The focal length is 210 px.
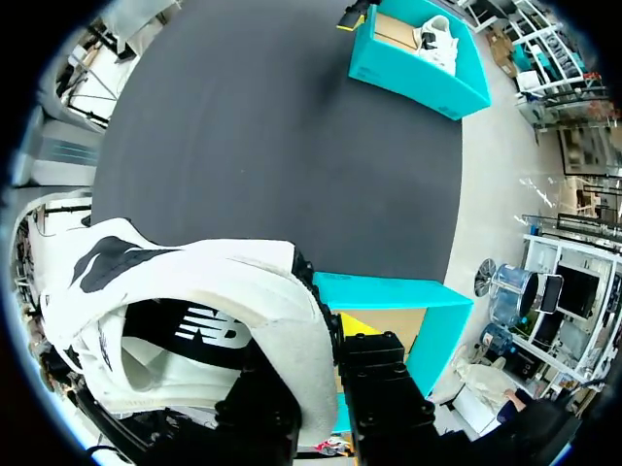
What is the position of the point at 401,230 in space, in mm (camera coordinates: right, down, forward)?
(158, -18, 408)

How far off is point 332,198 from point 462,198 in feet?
4.729

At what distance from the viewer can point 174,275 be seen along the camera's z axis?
0.062 metres

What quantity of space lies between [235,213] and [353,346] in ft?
1.118

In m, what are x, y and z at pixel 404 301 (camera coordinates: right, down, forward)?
(0.121, 0.096, 0.289)

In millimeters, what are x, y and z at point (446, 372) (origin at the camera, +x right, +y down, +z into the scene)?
(1354, 1505, 1642)

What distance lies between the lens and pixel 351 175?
37.4 centimetres

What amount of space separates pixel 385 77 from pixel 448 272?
1510mm

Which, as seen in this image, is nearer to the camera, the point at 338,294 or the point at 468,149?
the point at 338,294

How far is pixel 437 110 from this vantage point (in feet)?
1.229

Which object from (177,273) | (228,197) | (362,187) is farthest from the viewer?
(362,187)

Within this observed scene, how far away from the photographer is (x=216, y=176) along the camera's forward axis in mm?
333

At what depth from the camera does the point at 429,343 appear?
0.404m

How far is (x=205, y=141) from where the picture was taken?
12.47 inches

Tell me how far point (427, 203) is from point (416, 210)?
0.034 m

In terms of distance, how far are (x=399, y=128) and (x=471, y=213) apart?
1.438 m

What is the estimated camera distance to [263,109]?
32.7 cm

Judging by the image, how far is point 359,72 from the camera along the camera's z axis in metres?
0.314

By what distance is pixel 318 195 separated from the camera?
37.0 cm

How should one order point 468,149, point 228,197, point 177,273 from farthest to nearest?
point 468,149
point 228,197
point 177,273

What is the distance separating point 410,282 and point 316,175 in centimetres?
29.5

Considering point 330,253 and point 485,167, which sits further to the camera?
point 485,167

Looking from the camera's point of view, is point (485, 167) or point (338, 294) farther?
point (485, 167)
